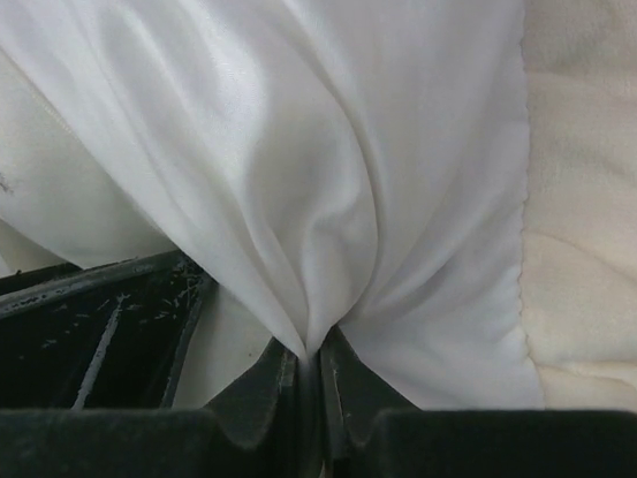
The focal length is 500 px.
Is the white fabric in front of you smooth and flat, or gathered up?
Gathered up into folds
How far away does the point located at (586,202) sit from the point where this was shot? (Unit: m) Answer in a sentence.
The camera is 0.15 meters from the point located at (586,202).
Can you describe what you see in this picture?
I see white fabric bunched into folds between dark gripper fingers, with cream-coloured cloth beside it and a black object at the left.
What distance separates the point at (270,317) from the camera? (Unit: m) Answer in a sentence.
The camera is 0.12 meters from the point at (270,317).
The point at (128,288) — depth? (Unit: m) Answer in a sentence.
I'd estimate 0.13 meters.
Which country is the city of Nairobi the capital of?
Nairobi is the capital of Kenya.
